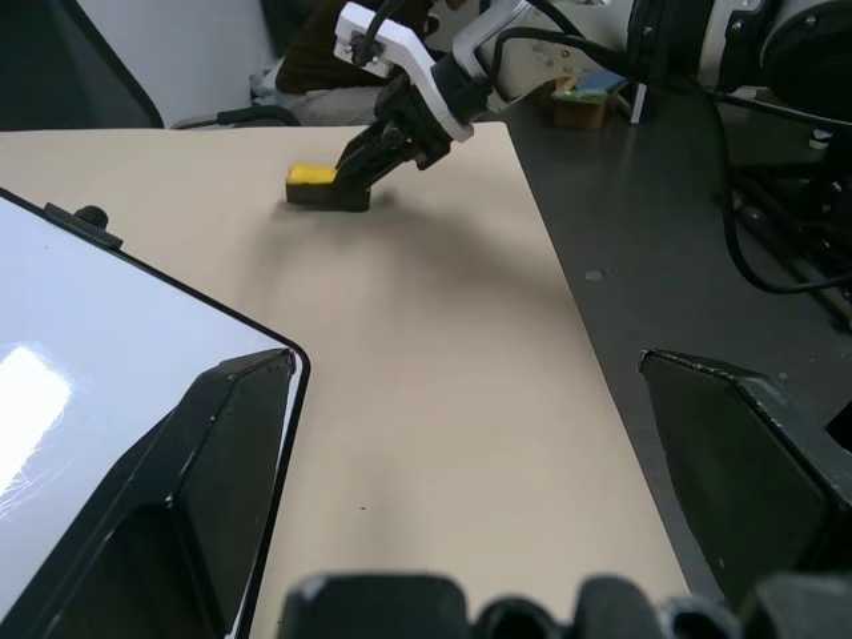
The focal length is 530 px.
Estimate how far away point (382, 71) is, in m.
0.350
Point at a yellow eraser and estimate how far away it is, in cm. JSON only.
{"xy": [302, 173], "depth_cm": 41.0}
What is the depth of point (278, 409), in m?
0.095
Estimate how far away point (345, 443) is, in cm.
24.2
